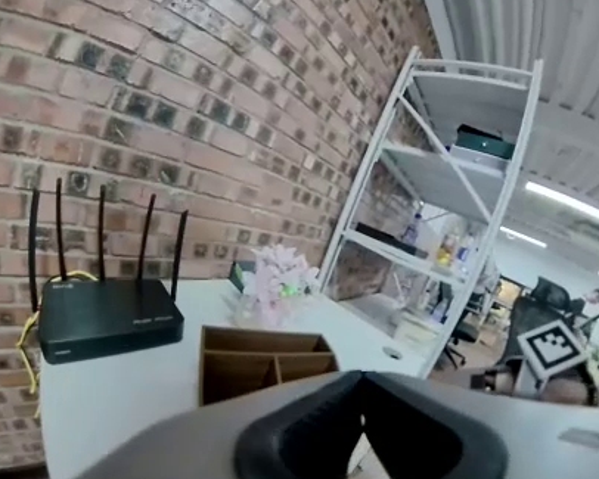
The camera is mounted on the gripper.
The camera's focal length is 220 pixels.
the depth at pixel (551, 348)? Use a full sentence. Answer: From the look of it, pixel (551, 348) is 12.4 centimetres from the camera.
please estimate depth for pixel (499, 319)
Use a full sentence. Answer: The estimated depth of pixel (499, 319) from the camera is 302.7 centimetres.
If you measured from the camera, would the container at (263, 357) or pixel (278, 258) be closer? Use a full sentence. Answer: Comparing how far the container at (263, 357) and pixel (278, 258) are from the camera, the nearer is the container at (263, 357).
pixel (433, 130) or pixel (388, 261) nearer to camera
Use a full sentence. Answer: In the depth comparison of pixel (433, 130) and pixel (388, 261), the closer one is pixel (433, 130).
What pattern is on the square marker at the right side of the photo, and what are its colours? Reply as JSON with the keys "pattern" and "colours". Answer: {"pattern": "blocky fiducial marker code", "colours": ["black", "white"]}
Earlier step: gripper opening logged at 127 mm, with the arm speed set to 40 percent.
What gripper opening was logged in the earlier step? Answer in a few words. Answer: 127 mm
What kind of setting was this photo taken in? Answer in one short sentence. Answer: It is an indoor office or workshop space.
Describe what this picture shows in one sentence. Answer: A tilted wrist-camera view shows a white table with a black router, a brown divided organizer and pale pink flowers, beside a brick wall and a white metal shelving unit.
